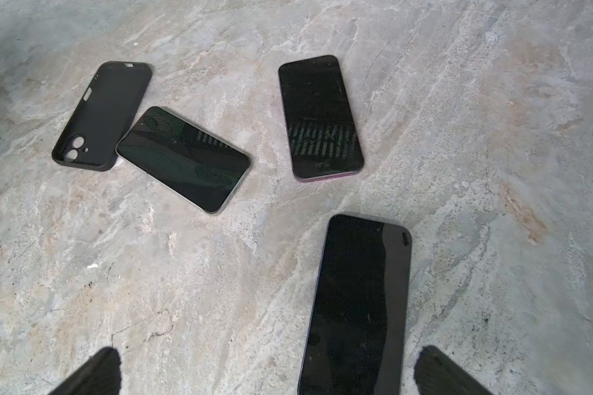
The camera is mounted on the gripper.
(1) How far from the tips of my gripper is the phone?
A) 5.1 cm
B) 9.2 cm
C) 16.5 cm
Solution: C)
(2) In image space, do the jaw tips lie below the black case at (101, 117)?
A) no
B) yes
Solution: B)
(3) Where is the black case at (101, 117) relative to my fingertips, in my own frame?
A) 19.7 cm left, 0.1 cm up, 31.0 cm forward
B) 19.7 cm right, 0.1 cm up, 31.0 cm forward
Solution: A)
